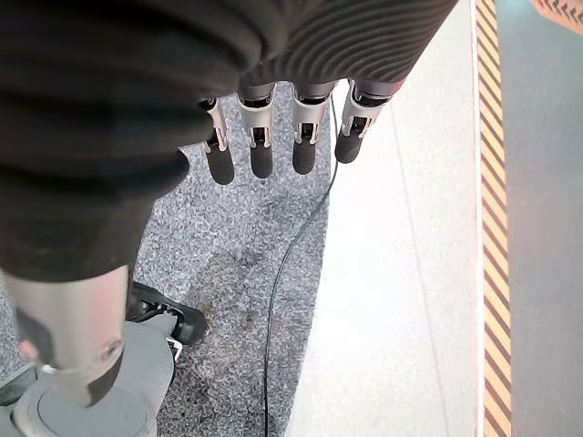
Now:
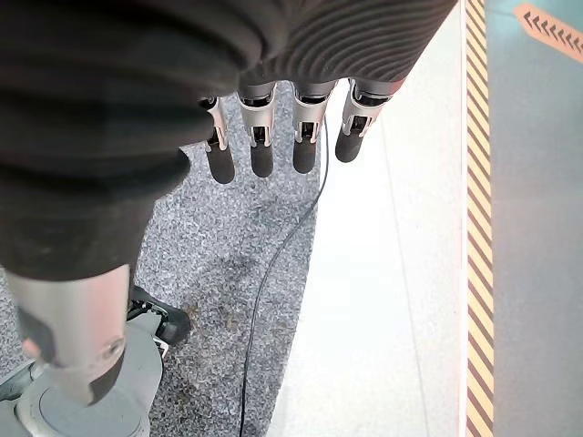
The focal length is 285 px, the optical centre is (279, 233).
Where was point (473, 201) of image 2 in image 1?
[487, 190]
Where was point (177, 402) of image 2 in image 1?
[196, 402]
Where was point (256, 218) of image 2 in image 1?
[267, 215]
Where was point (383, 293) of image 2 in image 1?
[398, 286]
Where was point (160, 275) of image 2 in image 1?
[174, 275]
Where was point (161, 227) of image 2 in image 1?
[172, 227]
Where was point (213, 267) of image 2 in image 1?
[226, 265]
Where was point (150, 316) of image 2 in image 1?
[166, 317]
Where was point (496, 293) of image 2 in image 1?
[512, 282]
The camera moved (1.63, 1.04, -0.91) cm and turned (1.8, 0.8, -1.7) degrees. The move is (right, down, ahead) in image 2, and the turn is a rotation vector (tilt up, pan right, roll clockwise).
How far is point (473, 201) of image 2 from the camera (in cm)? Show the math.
Same point in image 1: (487, 190)
Lens distortion: small
With the camera's turn undone = (487, 190) rotated by (-1.8, -0.8, 1.7) degrees = (481, 206)
Disparity in x = 481 - 473 = 8 px, too small to triangulate
Estimated depth ≈ 80.6 cm
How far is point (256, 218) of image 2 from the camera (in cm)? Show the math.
Same point in image 1: (267, 215)
Lens distortion: small
With the camera's turn undone = (267, 215) rotated by (-1.8, -0.8, 1.7) degrees = (263, 224)
Disparity in x = 263 - 256 = 7 px, too small to triangulate
Estimated depth ≈ 59.9 cm
